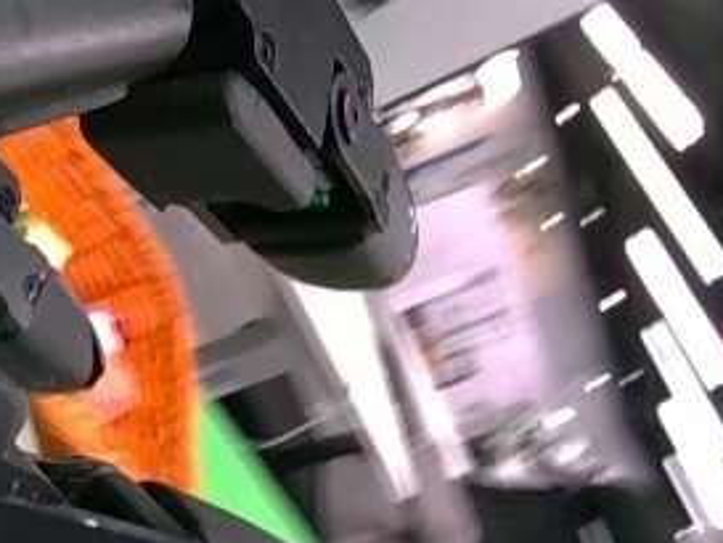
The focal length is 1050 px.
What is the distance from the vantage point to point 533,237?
614.0 cm

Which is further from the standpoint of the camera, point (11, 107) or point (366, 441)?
point (366, 441)

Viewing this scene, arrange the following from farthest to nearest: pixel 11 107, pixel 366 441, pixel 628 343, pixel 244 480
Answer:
pixel 628 343 > pixel 366 441 > pixel 244 480 > pixel 11 107

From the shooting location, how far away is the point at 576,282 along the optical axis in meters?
6.119

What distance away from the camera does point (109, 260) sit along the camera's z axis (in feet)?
1.606

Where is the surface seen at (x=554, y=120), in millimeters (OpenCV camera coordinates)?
(1064, -839, 6125)

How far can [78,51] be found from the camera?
76mm

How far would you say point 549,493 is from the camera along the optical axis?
235.1 centimetres

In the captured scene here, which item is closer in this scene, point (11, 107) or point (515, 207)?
point (11, 107)

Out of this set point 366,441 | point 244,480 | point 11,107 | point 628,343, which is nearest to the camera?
point 11,107

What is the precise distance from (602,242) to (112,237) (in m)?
5.791

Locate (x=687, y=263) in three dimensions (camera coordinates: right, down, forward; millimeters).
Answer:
(1759, -31, 5989)

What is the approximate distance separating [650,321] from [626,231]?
0.518 metres

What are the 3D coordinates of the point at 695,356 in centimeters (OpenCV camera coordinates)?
(181.6, 48.0, 600.0)

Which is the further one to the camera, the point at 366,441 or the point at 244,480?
the point at 366,441

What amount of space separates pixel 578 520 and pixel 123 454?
1.997m

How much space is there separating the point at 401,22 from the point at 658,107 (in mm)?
4786

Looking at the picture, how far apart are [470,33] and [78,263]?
3.301ft

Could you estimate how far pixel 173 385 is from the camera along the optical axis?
1.569 ft

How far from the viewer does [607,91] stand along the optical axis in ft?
19.839

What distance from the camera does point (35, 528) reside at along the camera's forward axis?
8.8 cm

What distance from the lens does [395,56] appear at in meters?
1.431

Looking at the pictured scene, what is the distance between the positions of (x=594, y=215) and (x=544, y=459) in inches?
149.06
